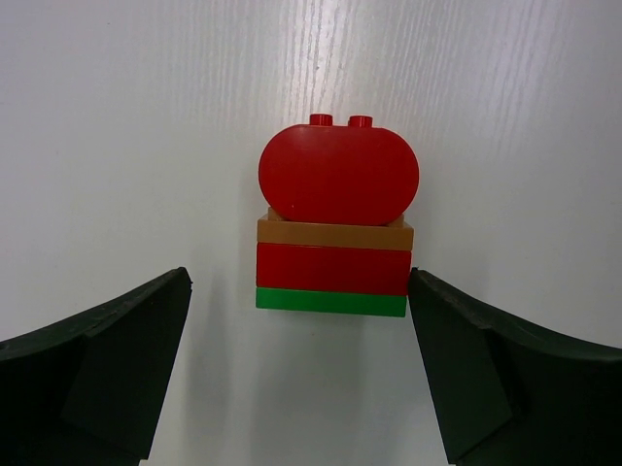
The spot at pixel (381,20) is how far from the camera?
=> It's 16.6cm away.
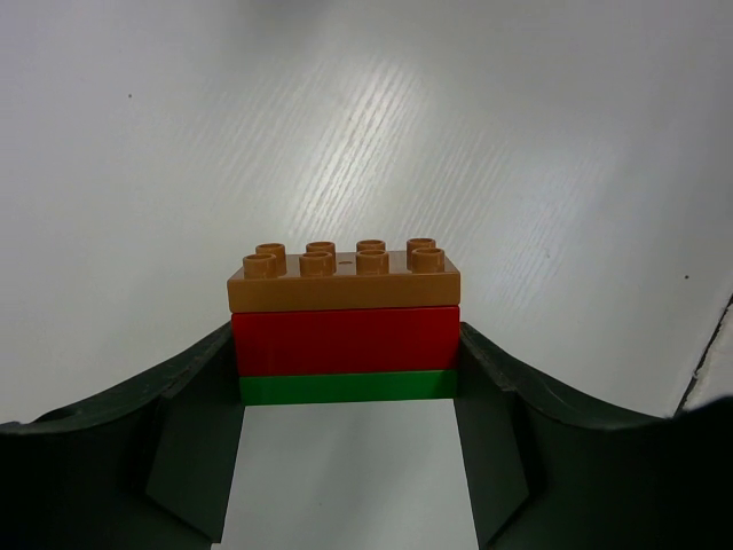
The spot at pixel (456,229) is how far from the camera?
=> It's 26.8cm away.
